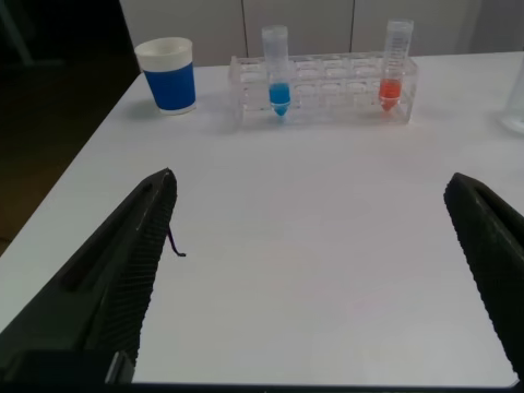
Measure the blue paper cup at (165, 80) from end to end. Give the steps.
Physical size ≈ 10.6 cm
Edges: (162, 39), (168, 114)
Apparent size = √((168 − 162)² + (114 − 39)²) = 75 px
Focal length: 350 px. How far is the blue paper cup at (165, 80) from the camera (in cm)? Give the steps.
Distance = focal length × physical size / apparent size = 350 × 10.6 / 75 = 49.5 cm
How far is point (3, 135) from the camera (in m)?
2.09
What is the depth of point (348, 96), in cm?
46.1
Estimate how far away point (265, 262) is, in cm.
31.0
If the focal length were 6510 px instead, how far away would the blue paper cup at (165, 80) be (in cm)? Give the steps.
Distance = focal length × physical size / apparent size = 6510 × 10.6 / 75 = 920.1 cm
